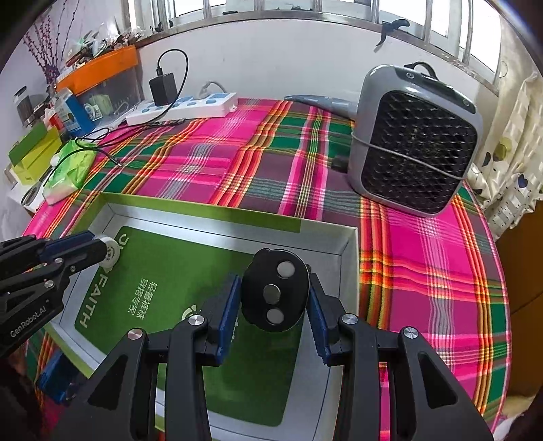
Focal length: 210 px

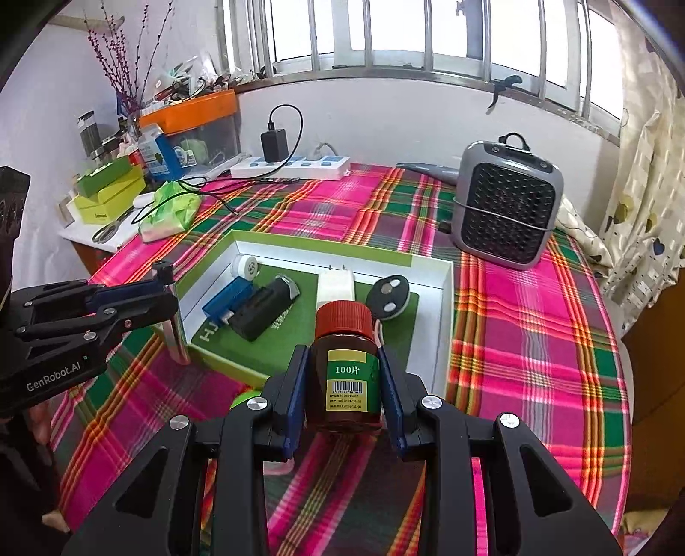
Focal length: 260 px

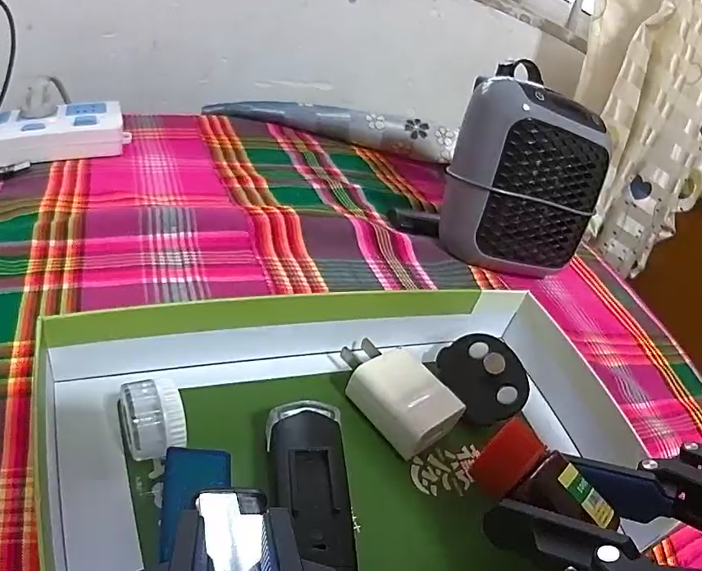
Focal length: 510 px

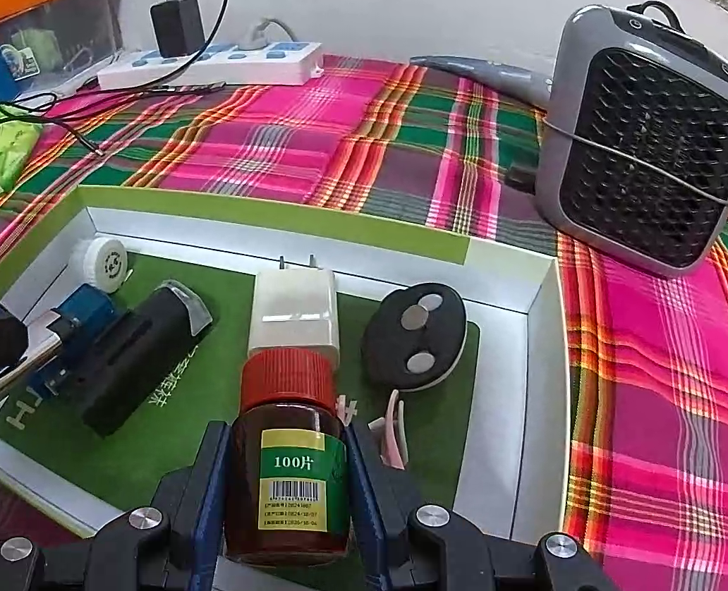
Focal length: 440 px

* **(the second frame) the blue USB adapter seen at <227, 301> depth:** 22 cm
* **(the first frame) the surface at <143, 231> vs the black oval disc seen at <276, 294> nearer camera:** the black oval disc seen at <276, 294>
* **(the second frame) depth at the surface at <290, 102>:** 56 cm
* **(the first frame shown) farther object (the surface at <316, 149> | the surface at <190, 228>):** the surface at <316, 149>
